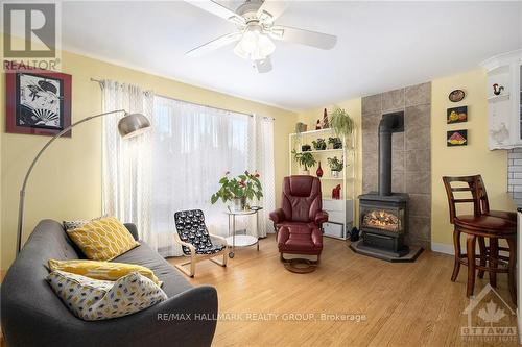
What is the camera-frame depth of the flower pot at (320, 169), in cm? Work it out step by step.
Edges: (319, 161), (319, 177)
Actual size parallel to the image plane ≈ 29.8 cm
Size in the image = 177 - 161 = 16 px
Focal length ≈ 230 px
Depth = focal length · actual size / size in the image = 230 · 29.8 / 16 = 428.4 cm
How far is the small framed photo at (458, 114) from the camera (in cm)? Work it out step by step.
Edges: (446, 114), (467, 114)
Actual size parallel to the image plane ≈ 28.4 cm
Size in the image = 467 - 446 = 21 px
Depth = focal length · actual size / size in the image = 230 · 28.4 / 21 = 311.0 cm
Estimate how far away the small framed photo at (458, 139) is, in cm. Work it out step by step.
Edges: (446, 138), (467, 138)
Actual size parallel to the image plane ≈ 28.2 cm
Size in the image = 467 - 446 = 21 px
Depth = focal length · actual size / size in the image = 230 · 28.2 / 21 = 308.9 cm
